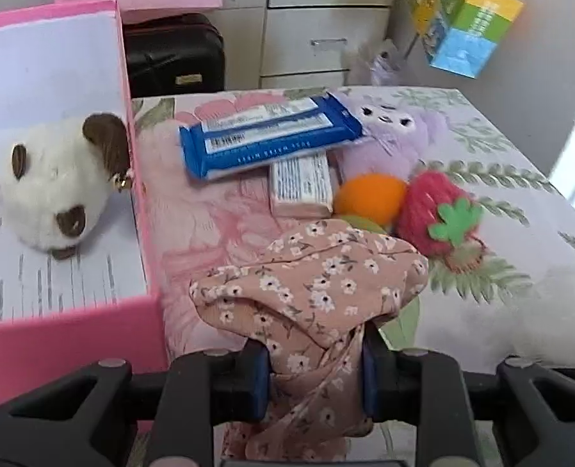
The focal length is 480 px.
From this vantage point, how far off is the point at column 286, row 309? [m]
It's roughly 0.12 m from the lens.
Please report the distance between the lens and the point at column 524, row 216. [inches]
About 14 in from the camera.
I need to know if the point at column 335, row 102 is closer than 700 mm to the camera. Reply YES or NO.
YES
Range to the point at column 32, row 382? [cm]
About 15 cm from the camera.
